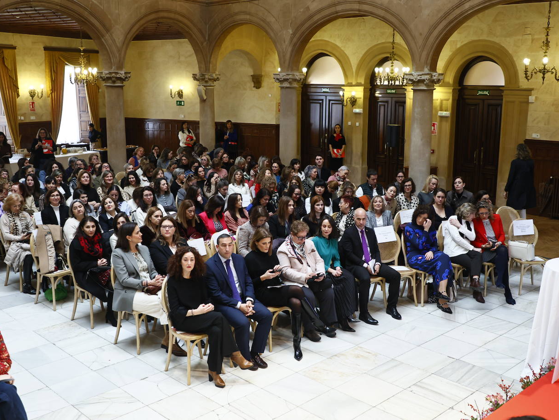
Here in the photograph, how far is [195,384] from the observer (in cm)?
516

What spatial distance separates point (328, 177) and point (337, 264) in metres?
4.84

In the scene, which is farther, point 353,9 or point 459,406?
point 353,9

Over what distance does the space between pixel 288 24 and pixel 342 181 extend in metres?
4.27

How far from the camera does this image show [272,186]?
887 cm

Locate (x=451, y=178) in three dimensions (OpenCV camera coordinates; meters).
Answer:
(4.04, -0.74, 13.89)

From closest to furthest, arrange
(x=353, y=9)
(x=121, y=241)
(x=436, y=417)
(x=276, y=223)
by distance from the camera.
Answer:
1. (x=436, y=417)
2. (x=121, y=241)
3. (x=276, y=223)
4. (x=353, y=9)

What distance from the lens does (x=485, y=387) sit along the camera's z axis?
5.14 meters

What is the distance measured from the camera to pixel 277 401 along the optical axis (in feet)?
16.0

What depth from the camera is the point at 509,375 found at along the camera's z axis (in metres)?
5.36

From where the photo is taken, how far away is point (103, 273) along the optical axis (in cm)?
626

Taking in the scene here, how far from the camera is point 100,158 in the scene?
54.4ft

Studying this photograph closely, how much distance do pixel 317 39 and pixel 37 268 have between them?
10648 millimetres

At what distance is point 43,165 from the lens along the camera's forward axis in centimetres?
1168

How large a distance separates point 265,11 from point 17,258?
309 inches

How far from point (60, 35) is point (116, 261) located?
13.3 meters

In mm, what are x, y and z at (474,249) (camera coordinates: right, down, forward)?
(2399, 482, 7286)

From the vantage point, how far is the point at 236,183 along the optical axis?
9.44 meters

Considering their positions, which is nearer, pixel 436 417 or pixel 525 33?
pixel 436 417

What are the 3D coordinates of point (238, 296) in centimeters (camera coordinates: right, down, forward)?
(-39, 81, 555)

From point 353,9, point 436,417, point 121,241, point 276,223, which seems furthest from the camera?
point 353,9

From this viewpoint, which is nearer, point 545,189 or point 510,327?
point 510,327

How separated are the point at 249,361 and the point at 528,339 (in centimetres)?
293
